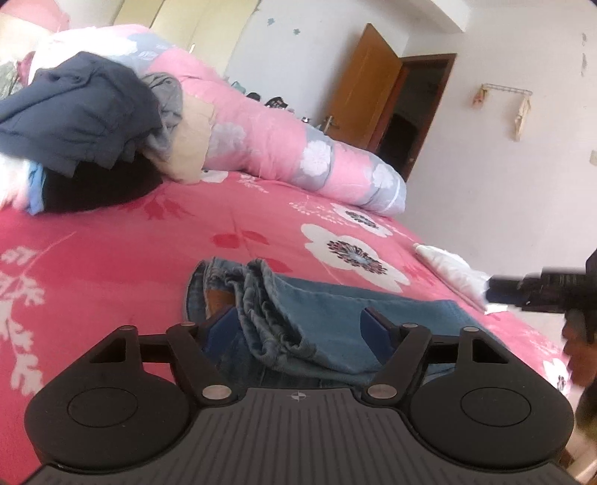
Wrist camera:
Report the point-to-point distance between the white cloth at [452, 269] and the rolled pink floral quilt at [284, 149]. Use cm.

59.6

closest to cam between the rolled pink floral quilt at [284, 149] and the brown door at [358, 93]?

rolled pink floral quilt

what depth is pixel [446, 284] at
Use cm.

69.4

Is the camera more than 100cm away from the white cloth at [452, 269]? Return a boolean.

false

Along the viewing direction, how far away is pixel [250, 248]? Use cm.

44.7

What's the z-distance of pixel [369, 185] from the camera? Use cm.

104.0

